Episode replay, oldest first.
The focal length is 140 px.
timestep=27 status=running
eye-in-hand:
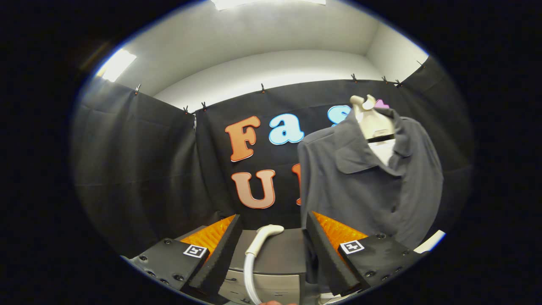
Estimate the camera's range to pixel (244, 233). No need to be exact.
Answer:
20 inches
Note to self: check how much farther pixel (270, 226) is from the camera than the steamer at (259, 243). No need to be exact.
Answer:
5 inches
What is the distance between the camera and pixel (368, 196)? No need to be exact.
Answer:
10 inches
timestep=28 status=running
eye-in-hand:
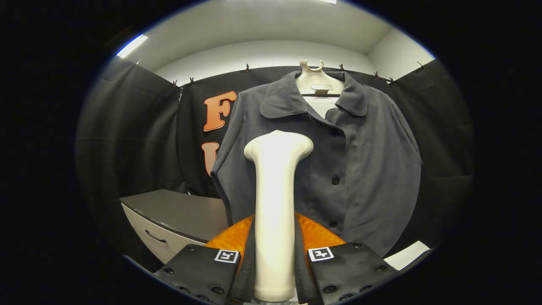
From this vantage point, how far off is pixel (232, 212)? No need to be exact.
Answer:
8 inches
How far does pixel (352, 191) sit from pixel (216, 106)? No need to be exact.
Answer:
43 inches
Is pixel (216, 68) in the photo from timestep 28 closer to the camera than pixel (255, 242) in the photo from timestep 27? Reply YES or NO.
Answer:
NO
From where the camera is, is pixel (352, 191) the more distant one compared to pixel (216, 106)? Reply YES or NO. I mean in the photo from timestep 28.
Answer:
NO
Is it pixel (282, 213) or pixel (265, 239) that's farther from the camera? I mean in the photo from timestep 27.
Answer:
pixel (282, 213)
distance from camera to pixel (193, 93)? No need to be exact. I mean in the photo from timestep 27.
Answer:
50 inches
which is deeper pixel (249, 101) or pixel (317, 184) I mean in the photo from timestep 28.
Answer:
pixel (249, 101)
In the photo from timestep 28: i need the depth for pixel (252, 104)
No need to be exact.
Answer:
11 inches
